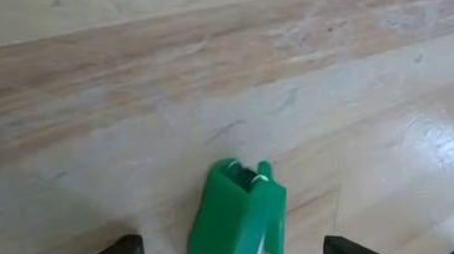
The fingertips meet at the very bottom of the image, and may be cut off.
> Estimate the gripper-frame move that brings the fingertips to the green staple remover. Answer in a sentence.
Relative to the gripper's fingertips, the green staple remover is positioned 0.2 centimeters to the right, 0.6 centimeters up and 0.1 centimeters back.
